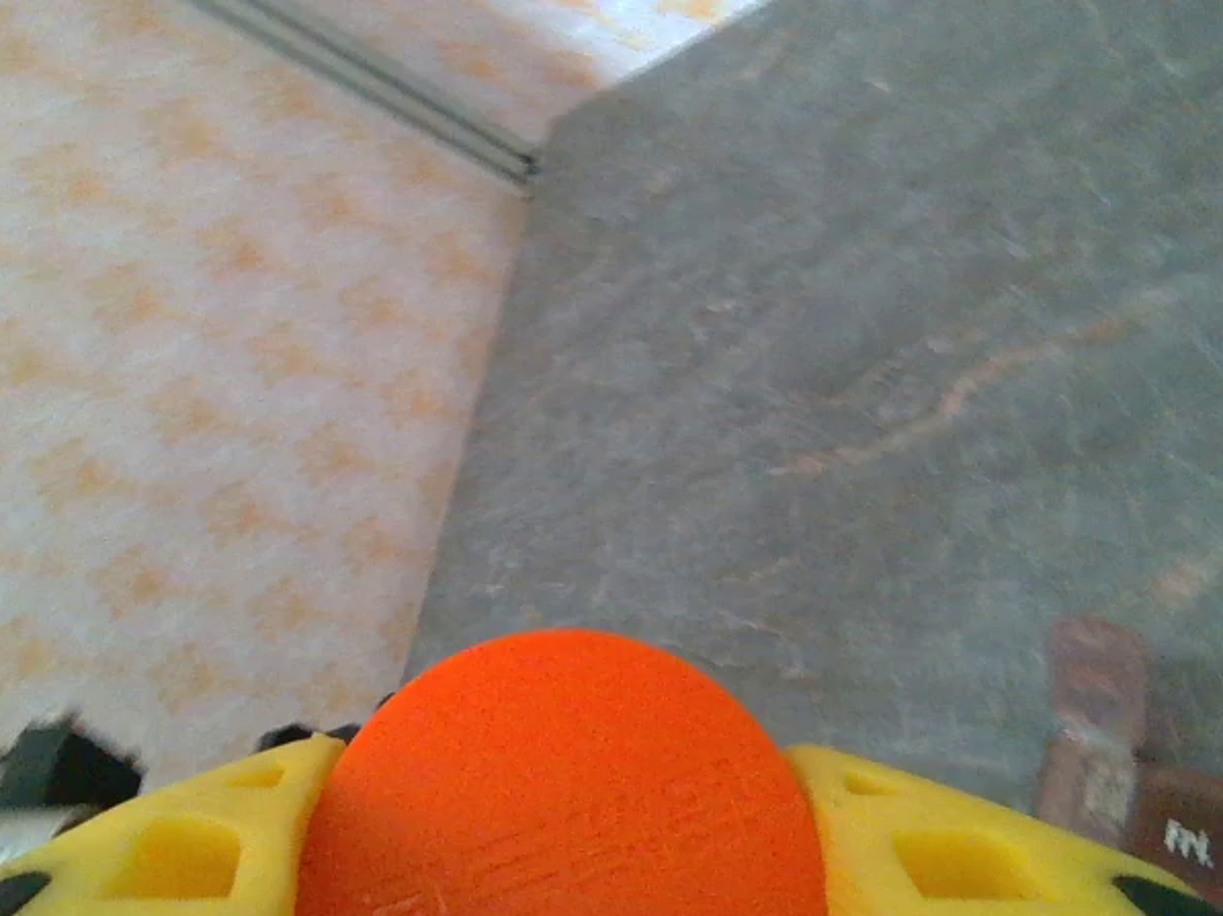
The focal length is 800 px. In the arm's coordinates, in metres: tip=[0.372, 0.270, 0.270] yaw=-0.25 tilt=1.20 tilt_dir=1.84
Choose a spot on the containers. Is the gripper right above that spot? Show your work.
Containers: at (1101, 718)
Spot straight below the gripper: (578, 786)
Error right in the image ≈ -0.023 m, ignoring height (the point only appears right of the landing spot because of the viewpoint)
Error up in the image ≈ 0.039 m
Image right, in the arm's axes = (cos(yaw), sin(yaw)) = (cos(-0.25), sin(-0.25)) = (0.969, -0.247)
Image up, in the arm's axes = (-sin(yaw), cos(yaw)) = (0.247, 0.969)
Move = error right × image right + error up × image up = -0.023 × (0.969, -0.247) + 0.039 × (0.247, 0.969) = (-0.013, 0.043) m
Target = tip + move = (0.372, 0.270) + (-0.013, 0.043) = (0.359, 0.313) m
Length of the move = √((-0.013)² + 0.043²) = 0.045 m
Lined up (within 0.02 m)? 0.045 ≥ 0.02, so no
